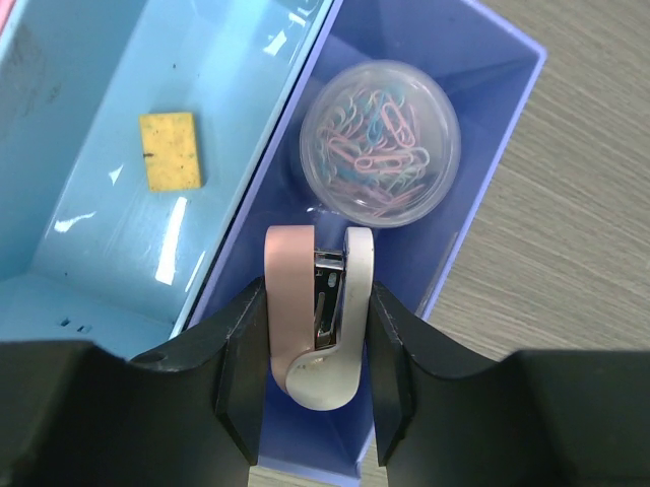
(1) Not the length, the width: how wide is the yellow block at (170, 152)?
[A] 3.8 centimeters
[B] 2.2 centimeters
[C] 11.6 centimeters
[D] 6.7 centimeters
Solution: [B]
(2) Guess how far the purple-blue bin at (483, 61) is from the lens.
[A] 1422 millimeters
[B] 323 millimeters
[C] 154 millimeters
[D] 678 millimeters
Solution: [C]
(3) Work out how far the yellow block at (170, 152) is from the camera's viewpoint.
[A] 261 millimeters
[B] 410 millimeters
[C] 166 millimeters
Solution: [C]
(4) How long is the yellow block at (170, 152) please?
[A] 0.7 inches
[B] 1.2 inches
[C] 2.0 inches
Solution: [B]
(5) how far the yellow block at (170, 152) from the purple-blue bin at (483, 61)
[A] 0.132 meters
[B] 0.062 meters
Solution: [A]
